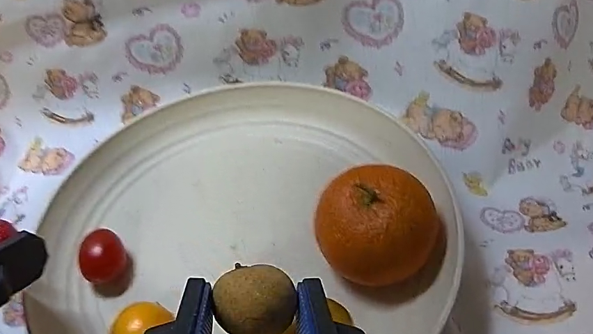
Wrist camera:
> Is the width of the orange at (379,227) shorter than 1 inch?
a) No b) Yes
a
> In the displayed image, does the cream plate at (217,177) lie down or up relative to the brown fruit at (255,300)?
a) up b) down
a
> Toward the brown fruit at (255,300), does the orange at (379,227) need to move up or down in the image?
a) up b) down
b
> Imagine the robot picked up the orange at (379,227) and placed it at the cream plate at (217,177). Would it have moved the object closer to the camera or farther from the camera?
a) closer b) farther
b
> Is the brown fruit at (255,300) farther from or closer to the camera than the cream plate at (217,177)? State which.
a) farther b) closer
b
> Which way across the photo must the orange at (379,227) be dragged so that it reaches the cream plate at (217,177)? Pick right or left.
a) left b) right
a
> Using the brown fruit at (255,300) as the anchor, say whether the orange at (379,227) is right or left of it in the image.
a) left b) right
b
